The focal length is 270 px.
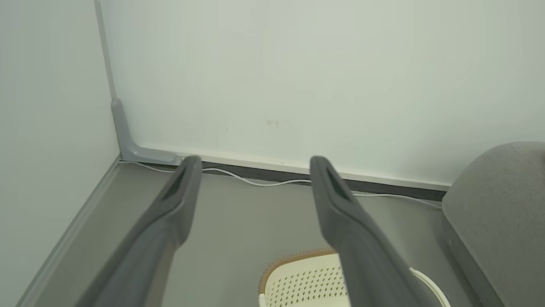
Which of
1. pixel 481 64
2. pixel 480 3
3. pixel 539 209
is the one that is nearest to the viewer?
pixel 539 209

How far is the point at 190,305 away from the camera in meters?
0.477

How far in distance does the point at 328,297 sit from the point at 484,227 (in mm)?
331

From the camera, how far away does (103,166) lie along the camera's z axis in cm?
58.7

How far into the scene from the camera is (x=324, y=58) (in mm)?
600

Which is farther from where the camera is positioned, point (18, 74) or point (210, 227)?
point (210, 227)

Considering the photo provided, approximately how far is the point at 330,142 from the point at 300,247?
278 mm

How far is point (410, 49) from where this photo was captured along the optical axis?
0.598m

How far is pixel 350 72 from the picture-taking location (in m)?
0.621

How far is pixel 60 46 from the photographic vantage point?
0.403 meters

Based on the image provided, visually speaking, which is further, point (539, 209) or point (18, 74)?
point (539, 209)

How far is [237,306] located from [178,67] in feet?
1.657

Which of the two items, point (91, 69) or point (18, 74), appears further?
point (91, 69)

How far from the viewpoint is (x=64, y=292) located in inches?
17.44

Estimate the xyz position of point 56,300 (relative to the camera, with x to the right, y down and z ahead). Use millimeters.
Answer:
(-380, 259, 430)

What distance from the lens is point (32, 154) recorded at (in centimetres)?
36.8

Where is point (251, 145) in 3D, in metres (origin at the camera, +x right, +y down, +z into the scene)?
(-0.055, -0.020, 0.724)

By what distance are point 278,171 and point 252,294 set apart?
33.8cm

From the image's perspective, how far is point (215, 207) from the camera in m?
0.665

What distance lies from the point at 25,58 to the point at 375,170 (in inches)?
31.38

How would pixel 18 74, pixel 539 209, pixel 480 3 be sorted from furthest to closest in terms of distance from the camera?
pixel 480 3, pixel 539 209, pixel 18 74

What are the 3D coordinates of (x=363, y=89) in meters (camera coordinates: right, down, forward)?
(0.209, -0.147, 0.647)

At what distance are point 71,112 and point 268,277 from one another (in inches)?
17.48
